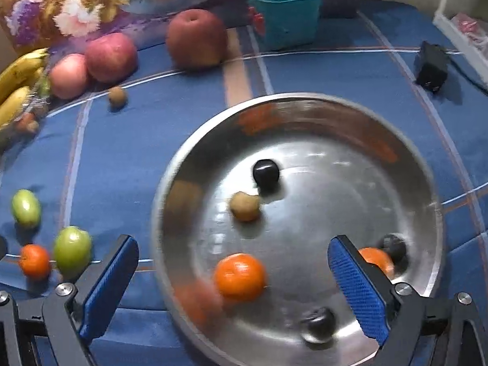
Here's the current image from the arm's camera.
From this view, does the small brown fruit near [245, 207] appear narrower than 1 cm?
A. No B. Yes
Answer: A
How should the small brown fruit near [245, 207] be displaced, using the camera's left/right, up/down and forward/back directions, so that it sits where the tangerine near [35, 260] is?
A. right by 20.9 cm, up by 6.4 cm, back by 0.5 cm B. left by 20.9 cm, up by 6.4 cm, back by 0.5 cm C. left by 20.9 cm, down by 6.4 cm, back by 0.5 cm D. right by 20.9 cm, down by 6.4 cm, back by 0.5 cm
Answer: C
If the robot picked up the small brown fruit near [245, 207] and carried it over to the black adapter, would it move up or down in the image?
A. up B. down
Answer: A
